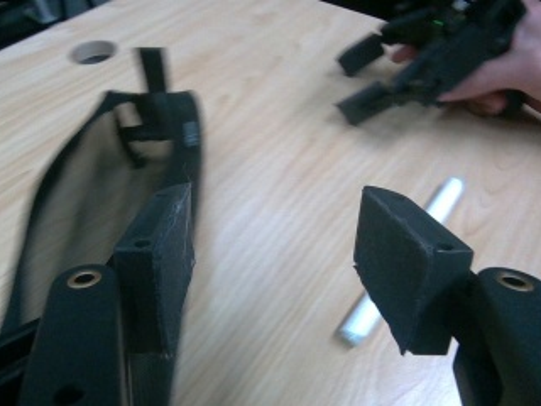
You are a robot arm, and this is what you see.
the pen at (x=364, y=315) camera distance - 20.9 cm
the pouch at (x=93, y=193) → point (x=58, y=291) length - 21.5 cm
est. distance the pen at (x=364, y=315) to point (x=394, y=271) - 13.2 cm
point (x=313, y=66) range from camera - 37.0 cm
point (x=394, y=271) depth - 8.7 cm
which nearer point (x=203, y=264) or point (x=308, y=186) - Point (x=203, y=264)
